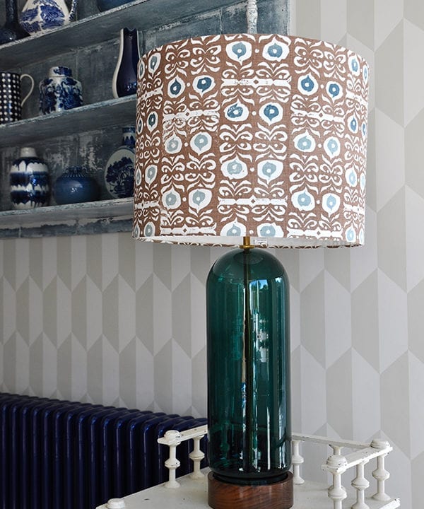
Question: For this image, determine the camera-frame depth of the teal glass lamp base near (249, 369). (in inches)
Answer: It's 69.5 in away.

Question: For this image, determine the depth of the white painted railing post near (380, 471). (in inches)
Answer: It's 73.8 in away.

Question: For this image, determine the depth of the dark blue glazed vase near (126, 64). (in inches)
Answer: It's 90.4 in away.

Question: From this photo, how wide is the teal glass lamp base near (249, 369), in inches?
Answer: 5.3 in or so.

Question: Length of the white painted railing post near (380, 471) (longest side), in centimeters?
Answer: 10.7 cm.

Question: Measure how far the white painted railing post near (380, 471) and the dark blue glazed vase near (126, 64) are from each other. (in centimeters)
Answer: They're about 101.5 cm apart.

